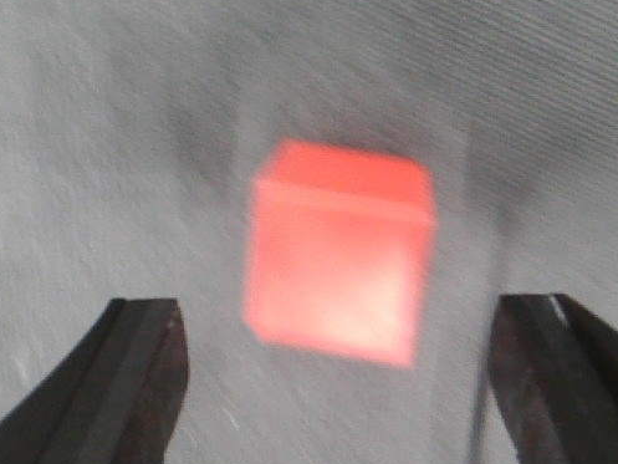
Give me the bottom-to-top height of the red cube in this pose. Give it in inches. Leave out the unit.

1.3

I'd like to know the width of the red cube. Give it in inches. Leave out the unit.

1.4

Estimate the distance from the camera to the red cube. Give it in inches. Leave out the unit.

4.8

